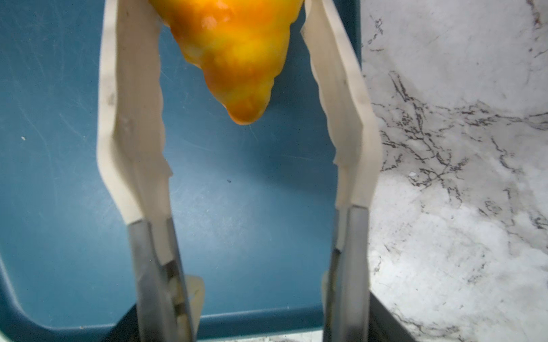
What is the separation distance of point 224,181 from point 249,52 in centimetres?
8.2

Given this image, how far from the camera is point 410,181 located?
0.525 ft

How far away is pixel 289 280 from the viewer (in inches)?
6.74

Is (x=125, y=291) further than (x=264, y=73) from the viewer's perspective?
Yes

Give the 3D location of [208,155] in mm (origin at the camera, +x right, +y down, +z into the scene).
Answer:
(-42, -10, 142)

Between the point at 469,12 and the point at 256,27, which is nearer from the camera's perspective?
the point at 256,27

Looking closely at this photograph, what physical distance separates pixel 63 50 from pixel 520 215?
0.31m

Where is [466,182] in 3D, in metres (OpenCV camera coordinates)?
(0.129, 0.006, 0.162)

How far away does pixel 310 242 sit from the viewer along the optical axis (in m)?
0.16

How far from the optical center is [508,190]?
0.17 meters

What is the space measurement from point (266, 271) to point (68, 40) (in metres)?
0.18

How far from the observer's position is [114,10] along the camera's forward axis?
0.07m

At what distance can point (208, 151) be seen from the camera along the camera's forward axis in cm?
14.2

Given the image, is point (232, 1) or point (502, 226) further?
point (502, 226)

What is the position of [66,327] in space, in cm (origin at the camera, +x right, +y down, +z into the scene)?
(-16.1, 11.4, 17.7)

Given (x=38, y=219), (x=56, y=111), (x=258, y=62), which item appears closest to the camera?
(x=258, y=62)

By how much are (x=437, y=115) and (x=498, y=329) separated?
6.67 inches

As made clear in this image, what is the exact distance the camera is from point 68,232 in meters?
0.15

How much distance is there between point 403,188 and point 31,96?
24.5 centimetres

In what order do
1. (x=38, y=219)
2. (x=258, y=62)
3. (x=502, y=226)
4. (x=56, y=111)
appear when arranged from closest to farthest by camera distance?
1. (x=258, y=62)
2. (x=56, y=111)
3. (x=38, y=219)
4. (x=502, y=226)

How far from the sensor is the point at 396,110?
0.480ft

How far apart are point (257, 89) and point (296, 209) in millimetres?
85

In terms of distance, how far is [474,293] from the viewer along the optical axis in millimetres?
187
